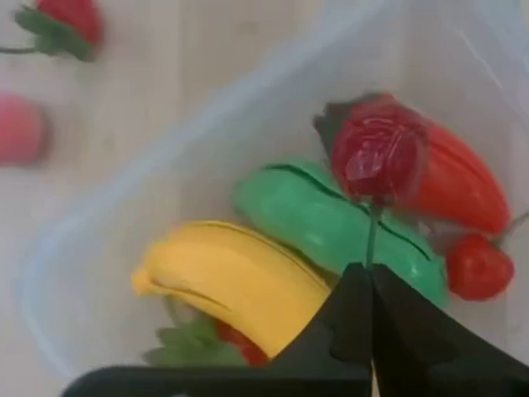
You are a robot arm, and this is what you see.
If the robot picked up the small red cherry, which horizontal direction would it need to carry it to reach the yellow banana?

Left.

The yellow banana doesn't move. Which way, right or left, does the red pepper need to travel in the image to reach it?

Left.

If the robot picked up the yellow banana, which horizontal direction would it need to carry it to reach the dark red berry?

Right.

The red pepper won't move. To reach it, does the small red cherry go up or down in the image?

Up.

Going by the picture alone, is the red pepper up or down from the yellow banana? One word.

Up.

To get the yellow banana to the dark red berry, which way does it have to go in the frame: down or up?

Up.

